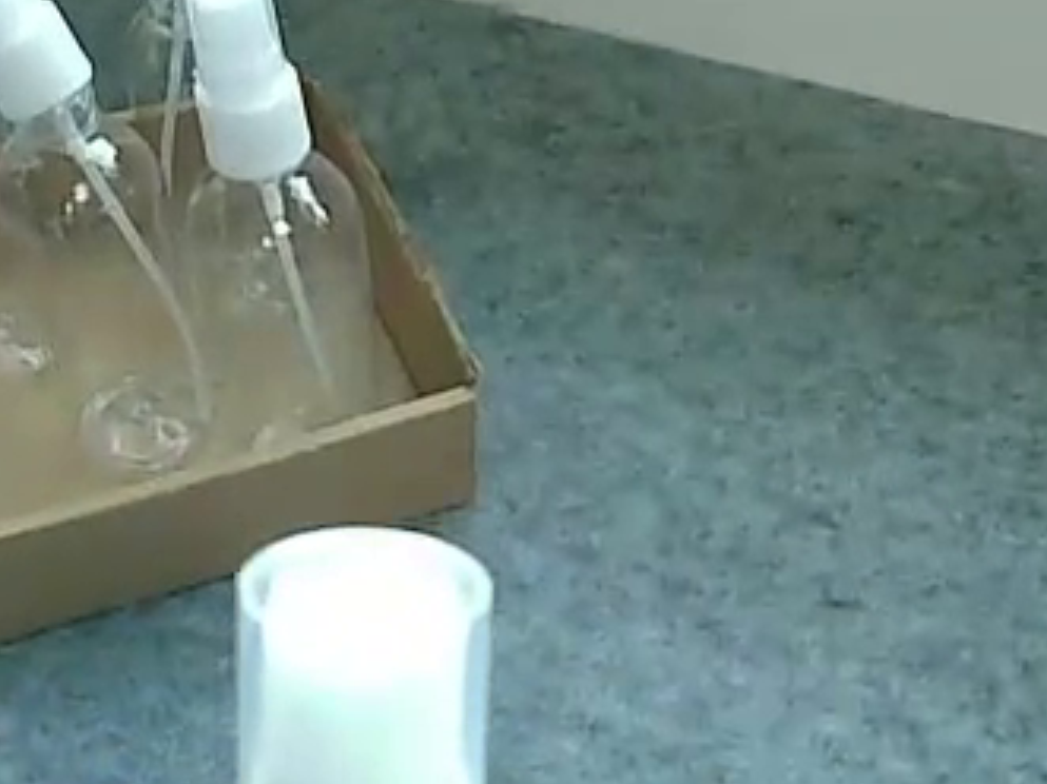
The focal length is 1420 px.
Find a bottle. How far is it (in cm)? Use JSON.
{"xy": [276, 257], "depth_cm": 31.9}
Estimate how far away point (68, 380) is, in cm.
41.9
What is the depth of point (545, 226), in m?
0.45
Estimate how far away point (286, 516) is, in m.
0.36
